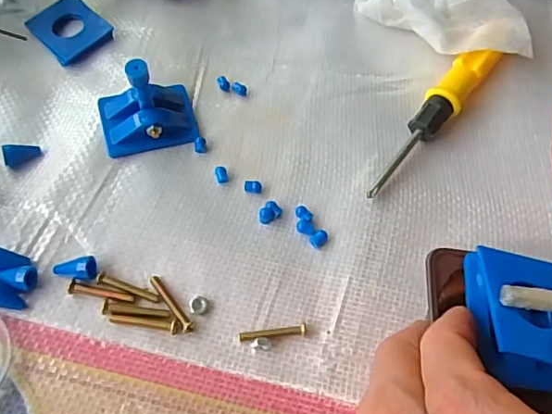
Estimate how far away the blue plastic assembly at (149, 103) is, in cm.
24.1
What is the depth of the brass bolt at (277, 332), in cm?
20.1
